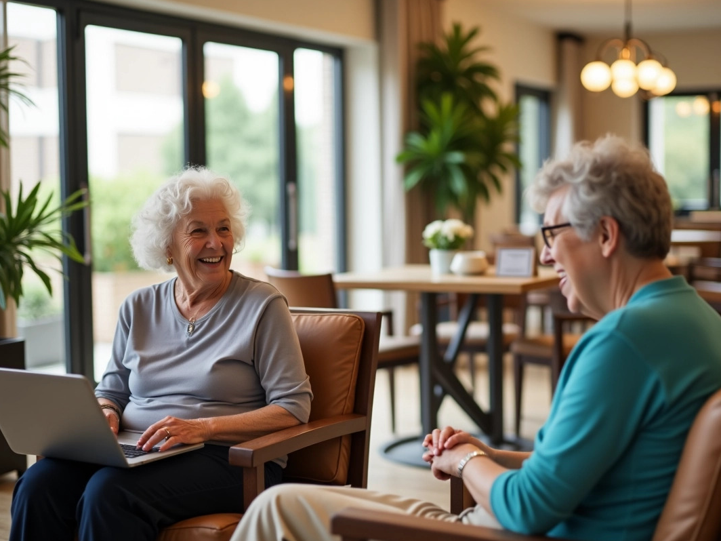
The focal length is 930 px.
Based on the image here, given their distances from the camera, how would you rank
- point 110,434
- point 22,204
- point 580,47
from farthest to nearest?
1. point 580,47
2. point 22,204
3. point 110,434

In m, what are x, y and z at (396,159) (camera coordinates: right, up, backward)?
(0.26, 0.80, -6.71)

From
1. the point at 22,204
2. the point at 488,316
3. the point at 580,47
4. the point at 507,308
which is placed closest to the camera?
the point at 22,204

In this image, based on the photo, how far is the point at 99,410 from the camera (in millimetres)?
1980

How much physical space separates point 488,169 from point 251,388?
16.3 feet

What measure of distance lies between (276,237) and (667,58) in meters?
5.60

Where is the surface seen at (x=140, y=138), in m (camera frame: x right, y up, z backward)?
(-1.27, 0.76, -5.42)

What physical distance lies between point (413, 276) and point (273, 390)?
7.12ft

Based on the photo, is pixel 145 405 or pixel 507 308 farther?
pixel 507 308

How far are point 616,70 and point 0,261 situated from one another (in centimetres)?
443

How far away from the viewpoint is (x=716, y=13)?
8811mm

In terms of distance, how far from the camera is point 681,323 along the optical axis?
4.95ft

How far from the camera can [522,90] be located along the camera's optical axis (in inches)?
368

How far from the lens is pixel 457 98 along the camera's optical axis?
6991 millimetres

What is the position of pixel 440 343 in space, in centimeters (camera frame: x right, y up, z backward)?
(43, -39, -492)

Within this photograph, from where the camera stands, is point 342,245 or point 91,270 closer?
point 91,270

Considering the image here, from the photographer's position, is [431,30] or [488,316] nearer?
[488,316]

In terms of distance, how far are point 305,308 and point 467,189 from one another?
420 centimetres

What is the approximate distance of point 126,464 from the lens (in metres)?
2.09

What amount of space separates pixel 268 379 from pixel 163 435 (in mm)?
300

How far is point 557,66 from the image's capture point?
988 cm

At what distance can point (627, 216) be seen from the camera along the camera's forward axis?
1.56 metres

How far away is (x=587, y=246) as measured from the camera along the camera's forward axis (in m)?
1.62
